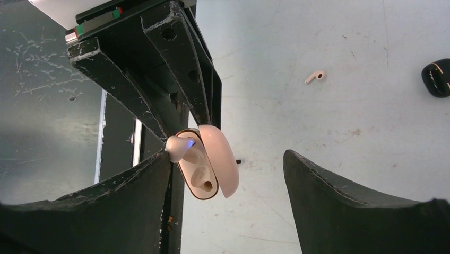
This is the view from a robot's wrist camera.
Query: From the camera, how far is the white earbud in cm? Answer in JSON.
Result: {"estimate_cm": 35.9}
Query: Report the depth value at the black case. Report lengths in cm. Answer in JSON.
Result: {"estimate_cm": 31.8}
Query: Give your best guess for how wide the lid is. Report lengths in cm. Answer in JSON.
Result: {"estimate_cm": 1.6}
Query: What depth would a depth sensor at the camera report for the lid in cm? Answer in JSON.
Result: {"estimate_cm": 14.5}
